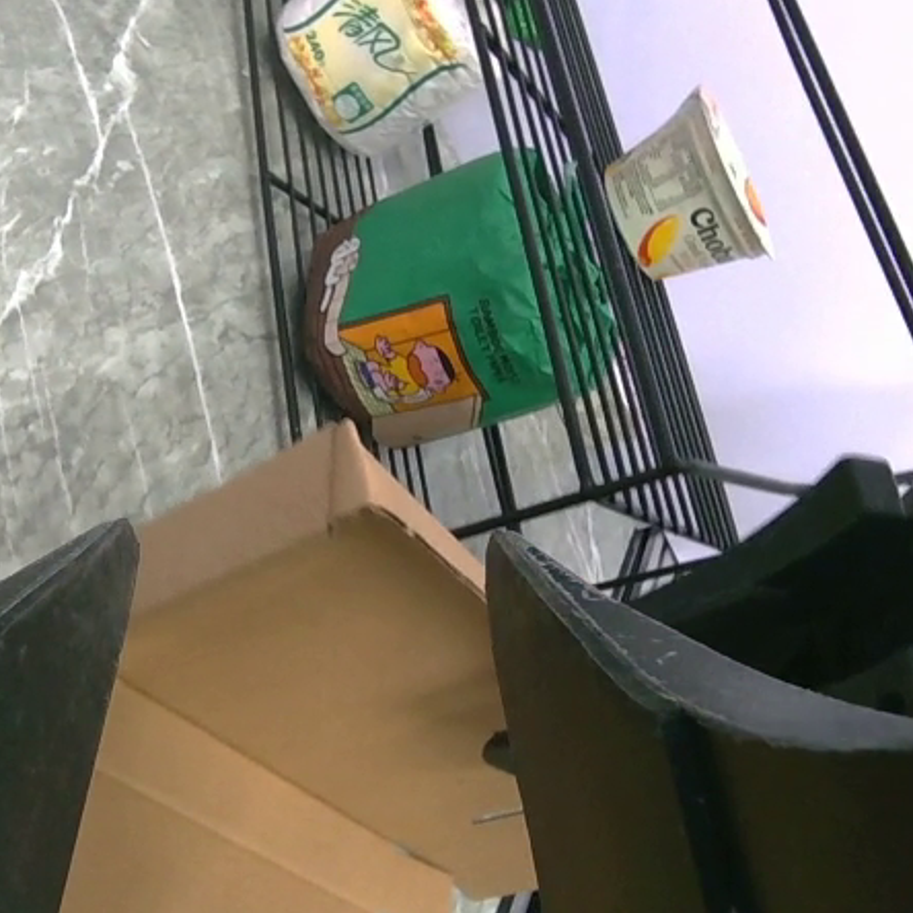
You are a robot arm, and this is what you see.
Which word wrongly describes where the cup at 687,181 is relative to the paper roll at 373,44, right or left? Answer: left
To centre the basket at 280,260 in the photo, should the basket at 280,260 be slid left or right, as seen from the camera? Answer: right
